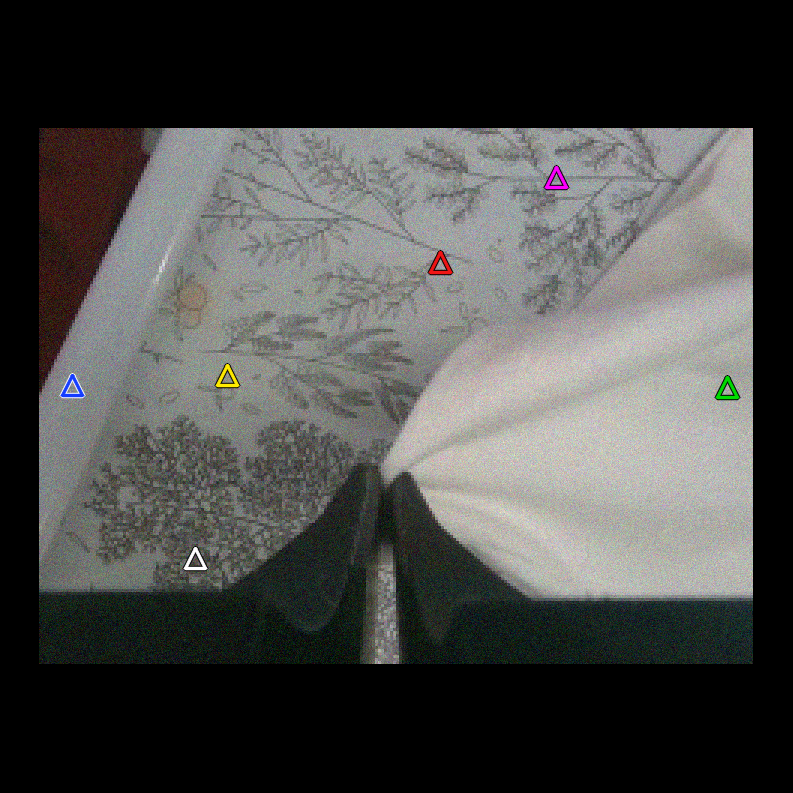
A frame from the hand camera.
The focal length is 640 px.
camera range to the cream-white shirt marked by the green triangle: 0.239 meters
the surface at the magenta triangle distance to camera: 0.253 meters
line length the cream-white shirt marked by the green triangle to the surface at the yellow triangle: 0.185 meters
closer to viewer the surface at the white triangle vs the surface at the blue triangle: the surface at the blue triangle
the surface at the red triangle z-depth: 0.245 meters
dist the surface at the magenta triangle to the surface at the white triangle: 0.199 meters
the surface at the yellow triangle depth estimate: 0.231 meters
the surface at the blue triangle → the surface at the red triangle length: 0.151 meters
